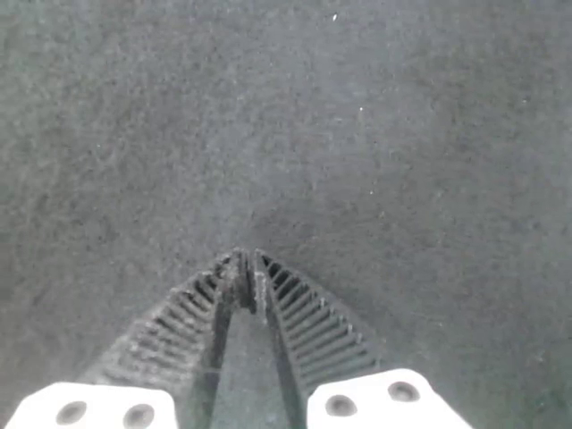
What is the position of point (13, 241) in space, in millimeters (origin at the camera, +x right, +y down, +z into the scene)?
(-86, 11, 131)

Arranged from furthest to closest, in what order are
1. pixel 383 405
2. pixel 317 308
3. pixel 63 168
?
pixel 63 168 > pixel 317 308 > pixel 383 405

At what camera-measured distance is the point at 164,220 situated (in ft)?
0.434

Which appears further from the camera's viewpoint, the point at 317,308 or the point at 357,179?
the point at 357,179

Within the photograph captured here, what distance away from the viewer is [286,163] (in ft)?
0.437

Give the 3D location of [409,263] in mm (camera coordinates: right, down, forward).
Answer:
(43, 18, 135)

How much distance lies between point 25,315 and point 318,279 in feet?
0.314

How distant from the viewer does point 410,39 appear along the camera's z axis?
0.437 feet

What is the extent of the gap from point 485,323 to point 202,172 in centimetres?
10.7

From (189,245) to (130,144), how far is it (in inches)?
1.49

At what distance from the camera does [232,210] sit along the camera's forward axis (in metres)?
0.133

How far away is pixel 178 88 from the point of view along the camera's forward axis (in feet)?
0.431

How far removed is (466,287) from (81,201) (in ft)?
0.424

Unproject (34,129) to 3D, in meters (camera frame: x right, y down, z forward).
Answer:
(-0.079, -0.025, 0.130)

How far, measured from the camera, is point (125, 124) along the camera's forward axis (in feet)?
0.430

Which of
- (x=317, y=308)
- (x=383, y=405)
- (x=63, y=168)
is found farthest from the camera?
(x=63, y=168)

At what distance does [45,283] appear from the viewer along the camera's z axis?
5.17 inches

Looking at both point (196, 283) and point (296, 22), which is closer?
point (196, 283)

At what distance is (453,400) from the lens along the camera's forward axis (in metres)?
0.137

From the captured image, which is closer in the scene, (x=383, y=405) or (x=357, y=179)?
(x=383, y=405)

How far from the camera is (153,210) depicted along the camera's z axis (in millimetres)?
132

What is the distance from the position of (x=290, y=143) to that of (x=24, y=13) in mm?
94

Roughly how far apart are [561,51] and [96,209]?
0.162m
